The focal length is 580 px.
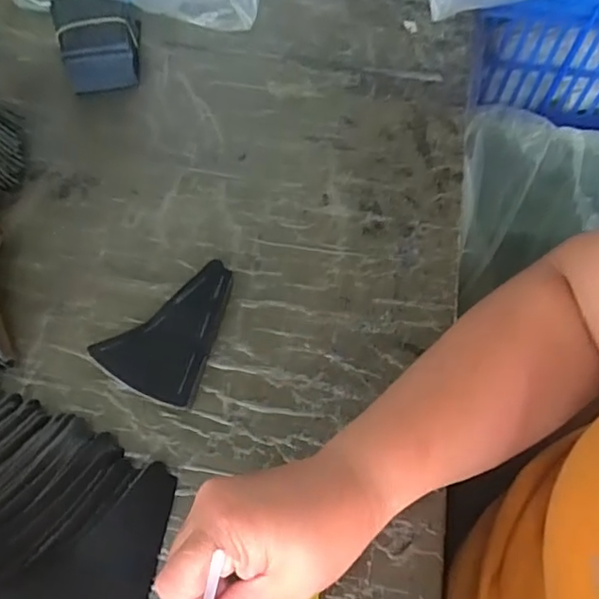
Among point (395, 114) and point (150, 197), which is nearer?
point (150, 197)

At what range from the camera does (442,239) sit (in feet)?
1.618

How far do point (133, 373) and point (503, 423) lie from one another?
23.9cm

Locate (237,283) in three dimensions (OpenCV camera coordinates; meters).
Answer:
(-0.052, -0.009, 0.457)

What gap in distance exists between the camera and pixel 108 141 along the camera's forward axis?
0.546 m

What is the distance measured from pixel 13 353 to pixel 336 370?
23.8cm

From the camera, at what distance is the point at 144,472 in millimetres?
357

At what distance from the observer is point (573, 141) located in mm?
721

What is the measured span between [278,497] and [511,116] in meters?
0.603

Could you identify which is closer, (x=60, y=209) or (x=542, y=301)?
(x=542, y=301)

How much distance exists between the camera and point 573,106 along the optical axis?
79.1cm

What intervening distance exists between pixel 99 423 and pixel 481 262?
617mm

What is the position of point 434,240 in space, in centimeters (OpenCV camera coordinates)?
(10.4, -4.3, 49.1)

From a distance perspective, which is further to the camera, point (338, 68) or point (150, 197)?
point (338, 68)

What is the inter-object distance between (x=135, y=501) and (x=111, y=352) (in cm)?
11.0

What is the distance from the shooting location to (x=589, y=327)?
1.167 feet

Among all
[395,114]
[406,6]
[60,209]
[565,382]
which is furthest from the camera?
[406,6]

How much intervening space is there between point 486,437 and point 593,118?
0.612m

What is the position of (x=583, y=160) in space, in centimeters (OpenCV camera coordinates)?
(31.7, -15.1, 73.1)

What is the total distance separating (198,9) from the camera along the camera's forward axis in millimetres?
648

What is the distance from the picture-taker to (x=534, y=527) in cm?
35.5

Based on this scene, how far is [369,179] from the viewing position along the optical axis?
1.734 feet

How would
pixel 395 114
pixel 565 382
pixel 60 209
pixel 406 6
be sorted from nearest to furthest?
pixel 565 382
pixel 60 209
pixel 395 114
pixel 406 6
